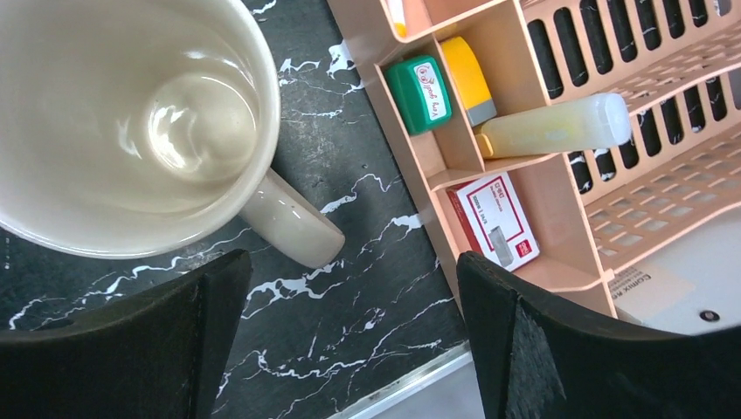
### What is the remaining forward travel for the fingers to reach the large cream ceramic mug?
9.1 centimetres or so.

### Is the tool tip left of the large cream ceramic mug?
no

